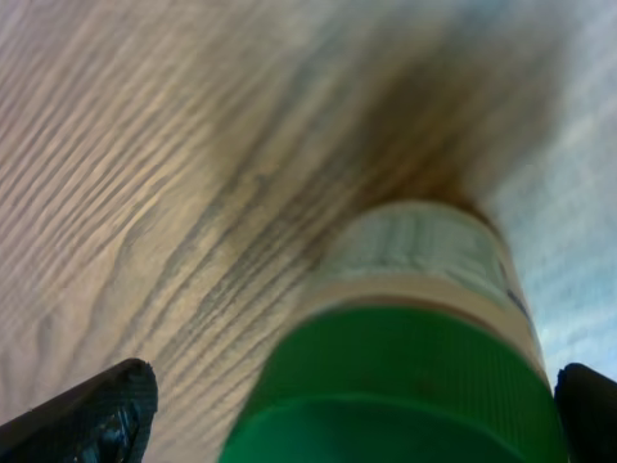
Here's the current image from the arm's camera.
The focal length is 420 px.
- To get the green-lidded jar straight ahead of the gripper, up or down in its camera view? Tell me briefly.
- Up in the wrist-cam view.
